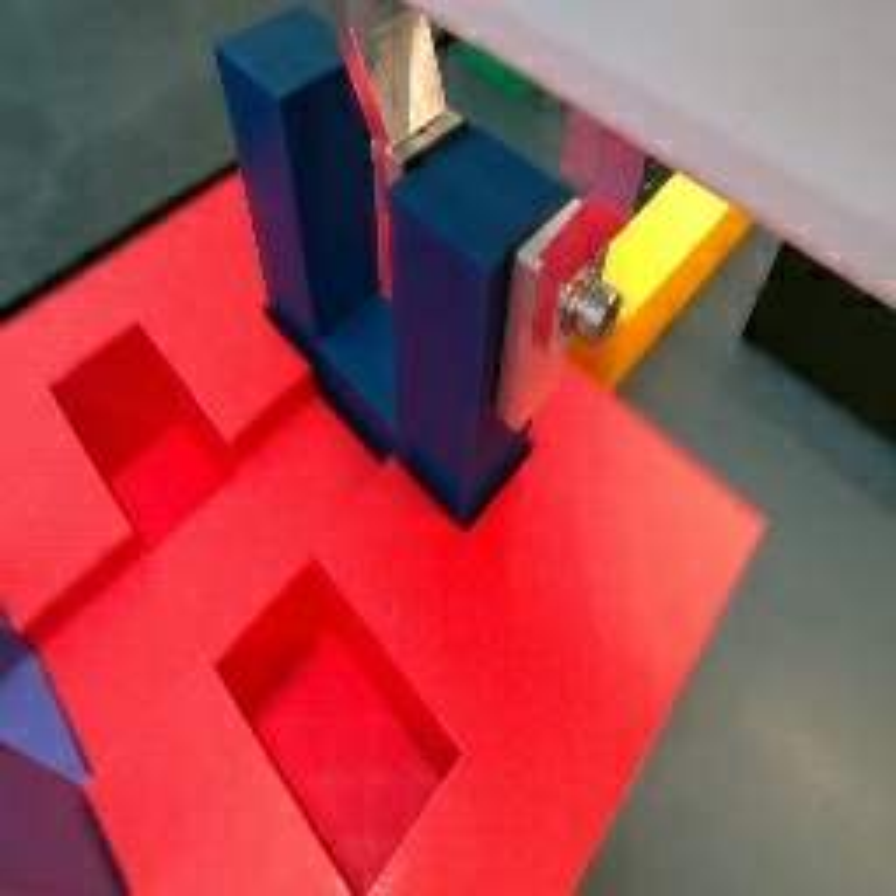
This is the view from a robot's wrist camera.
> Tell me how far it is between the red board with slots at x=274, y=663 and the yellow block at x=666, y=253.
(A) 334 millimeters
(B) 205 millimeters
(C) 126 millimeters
(B) 205 millimeters
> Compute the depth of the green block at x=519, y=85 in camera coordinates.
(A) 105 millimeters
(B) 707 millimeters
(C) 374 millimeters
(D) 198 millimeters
(C) 374 millimeters
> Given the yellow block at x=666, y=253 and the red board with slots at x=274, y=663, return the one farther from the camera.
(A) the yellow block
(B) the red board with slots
(A) the yellow block
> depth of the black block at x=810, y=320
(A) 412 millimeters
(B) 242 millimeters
(B) 242 millimeters
